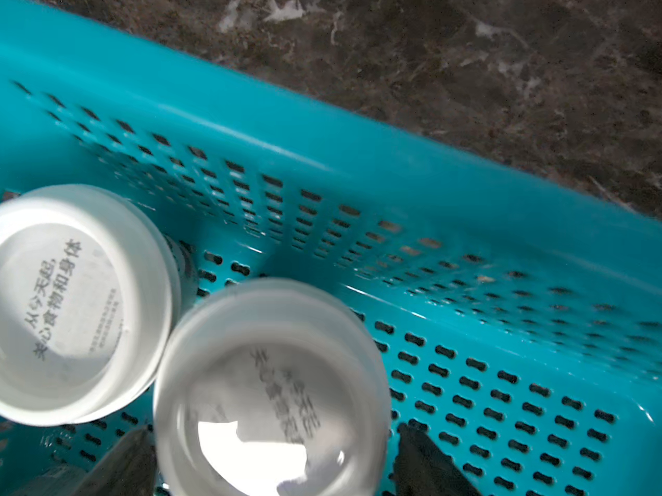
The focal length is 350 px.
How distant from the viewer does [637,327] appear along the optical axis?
0.107 meters

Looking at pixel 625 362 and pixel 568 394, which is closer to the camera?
pixel 625 362

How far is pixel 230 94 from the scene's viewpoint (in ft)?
0.245

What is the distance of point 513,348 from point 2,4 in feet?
0.715

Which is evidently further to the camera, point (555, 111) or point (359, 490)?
point (555, 111)

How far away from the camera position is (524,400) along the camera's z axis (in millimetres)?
185

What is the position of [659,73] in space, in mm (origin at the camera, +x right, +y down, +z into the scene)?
(147, -76, 189)

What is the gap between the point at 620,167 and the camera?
189mm

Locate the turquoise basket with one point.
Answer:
(262,100)

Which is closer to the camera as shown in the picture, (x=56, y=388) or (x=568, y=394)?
(x=56, y=388)

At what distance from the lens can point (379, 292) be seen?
174 mm

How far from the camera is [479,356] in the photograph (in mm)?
182

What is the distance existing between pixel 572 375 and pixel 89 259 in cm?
20.9

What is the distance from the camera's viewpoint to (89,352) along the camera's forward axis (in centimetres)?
9.7

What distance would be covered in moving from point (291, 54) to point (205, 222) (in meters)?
0.091

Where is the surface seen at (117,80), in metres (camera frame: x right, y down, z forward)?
(-0.049, -0.036, 0.072)

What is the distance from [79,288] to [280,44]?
0.144 metres

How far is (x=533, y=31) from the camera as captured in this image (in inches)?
7.26

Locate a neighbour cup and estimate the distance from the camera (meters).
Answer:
(55, 305), 0.096 meters
